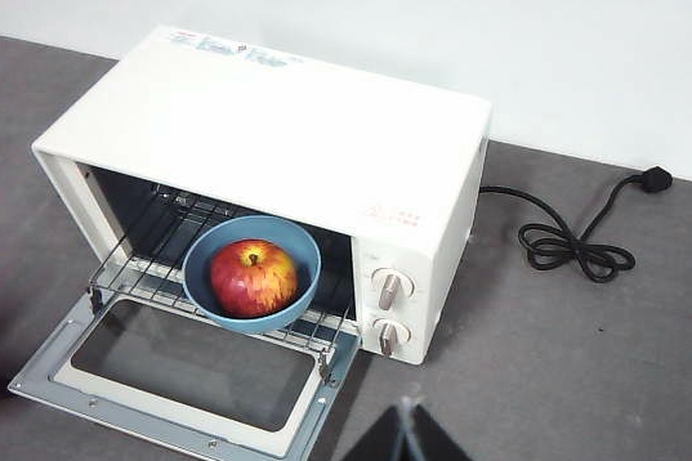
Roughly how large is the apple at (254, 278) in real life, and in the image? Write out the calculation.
Actual size ≈ 7.4 cm
Edges: (210, 278), (298, 278)
Apparent size = 298 - 210 = 88 px
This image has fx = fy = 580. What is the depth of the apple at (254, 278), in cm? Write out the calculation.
Distance from the camera = focal length × actual size / apparent size = 580 × 7.4 / 88 = 48.8 cm
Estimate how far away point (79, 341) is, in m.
0.58
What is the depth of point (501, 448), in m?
0.57
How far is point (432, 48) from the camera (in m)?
0.75
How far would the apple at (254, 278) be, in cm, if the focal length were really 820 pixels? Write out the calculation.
Distance from the camera = focal length × actual size / apparent size = 820 × 7.4 / 88 = 69.0 cm
